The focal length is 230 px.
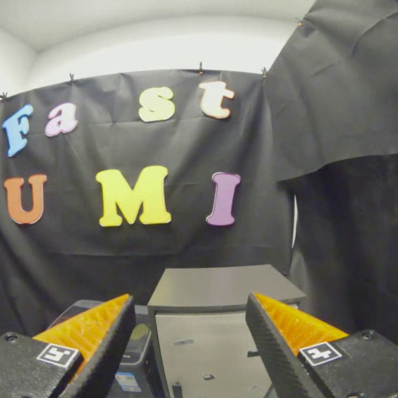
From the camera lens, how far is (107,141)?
108.2 centimetres

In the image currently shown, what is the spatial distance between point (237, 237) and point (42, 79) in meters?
1.835

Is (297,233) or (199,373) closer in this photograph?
(199,373)

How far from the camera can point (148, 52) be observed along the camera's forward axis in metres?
1.185

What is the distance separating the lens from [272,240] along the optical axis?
3.530 ft

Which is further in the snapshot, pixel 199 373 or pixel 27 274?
pixel 27 274

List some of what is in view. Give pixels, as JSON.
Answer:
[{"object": "dark smaller box", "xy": [137, 374]}]

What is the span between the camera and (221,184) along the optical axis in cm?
111.9

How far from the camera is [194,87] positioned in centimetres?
117.4

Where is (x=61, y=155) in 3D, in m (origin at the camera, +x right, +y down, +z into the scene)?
(-0.769, -0.294, 1.073)

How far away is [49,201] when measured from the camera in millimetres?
1040

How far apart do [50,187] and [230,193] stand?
38.69 inches

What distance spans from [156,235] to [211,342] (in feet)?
2.285

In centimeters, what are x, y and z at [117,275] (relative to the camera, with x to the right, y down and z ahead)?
(-42.1, 44.8, 104.5)

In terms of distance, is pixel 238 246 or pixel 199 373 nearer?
pixel 199 373

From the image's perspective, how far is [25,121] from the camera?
1.048 meters

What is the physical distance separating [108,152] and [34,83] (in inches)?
41.65

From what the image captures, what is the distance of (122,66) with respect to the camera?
45.70 inches
